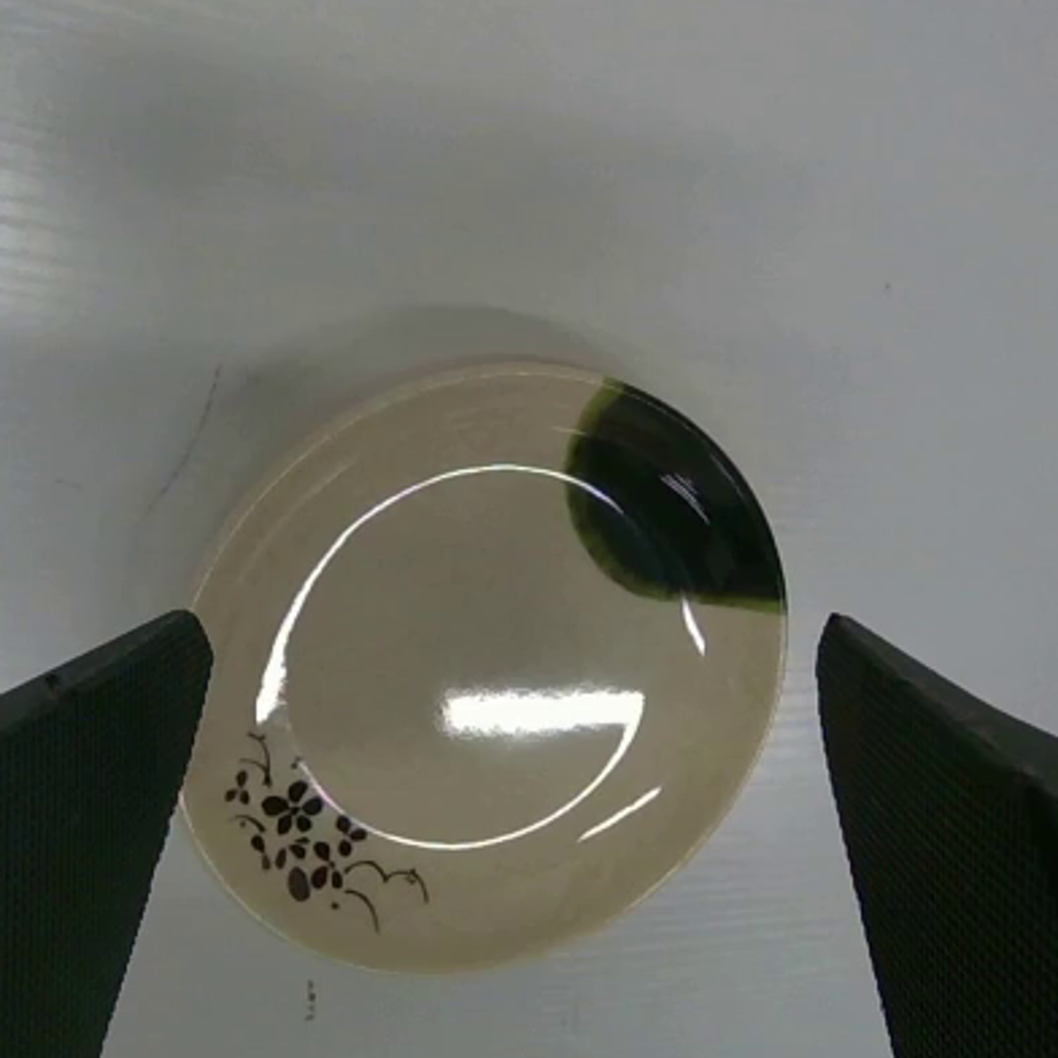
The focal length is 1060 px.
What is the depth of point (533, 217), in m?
0.233
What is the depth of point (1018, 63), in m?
0.268
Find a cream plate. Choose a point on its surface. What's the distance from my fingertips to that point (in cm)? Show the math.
Where the fingertips would meet: at (504, 633), depth ≈ 14.9 cm
Cream plate: at (497, 614), depth ≈ 25.1 cm
Ahead = object depth − fingertip depth = 25.1 − 14.9 = 10.2 cm
Right of the fingertips ≈ -0.6 cm
Down from the fingertips ≈ 0.7 cm
Distance = √(ahead² + right² + down²) = √(10.2² + (-0.6)² + 0.7²) = 10.2 cm
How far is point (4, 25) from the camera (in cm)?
18.8
